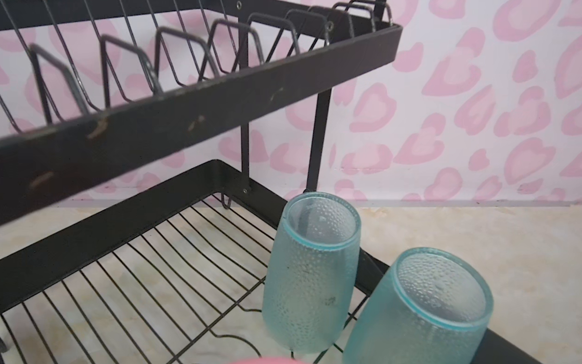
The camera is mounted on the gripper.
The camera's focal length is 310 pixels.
The spot at <326, 187> is less than 20 cm from camera, true? Return a boolean.
=> false
How much distance separates the camera from the spot at <444, 233>?
=> About 44.0 cm from the camera.
Estimate how far the spot at <444, 233> lies from the spot at <23, 76> in the physical scene.
=> Looks like 56.4 cm.
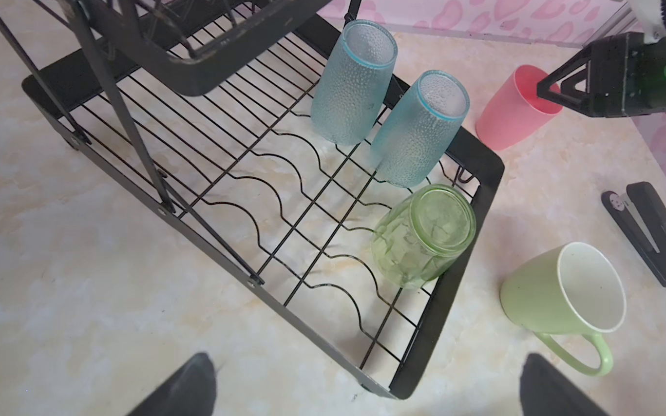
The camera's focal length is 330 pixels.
The spot at <618, 134> is less than 100 cm from camera, true? Return a boolean.
=> true
How much distance separates the camera from the spot at <102, 308>?
=> About 31.1 cm from the camera.
Estimate how far the spot at <251, 120> lies from the spot at <358, 135> in the physical scene.
=> Looks like 12.5 cm.
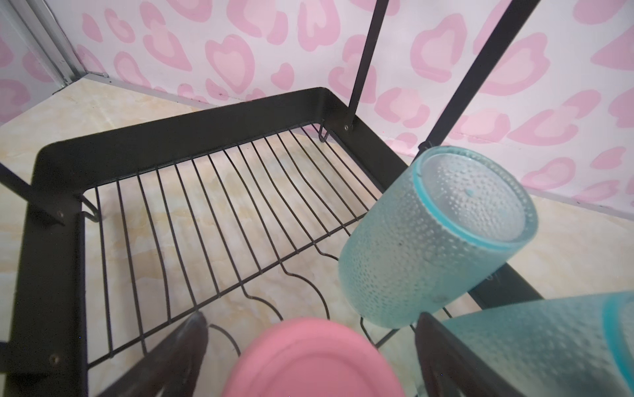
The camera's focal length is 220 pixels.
The spot at <252, 324> is less than 8 cm from camera, true? Return a boolean.
=> false
How much distance separates the camera from the spot at <229, 118>?
=> About 24.3 cm from the camera.
Estimate how far the spot at <536, 133> lies from the spot at <229, 19> in the physical scene.
=> Looks like 42.6 cm.
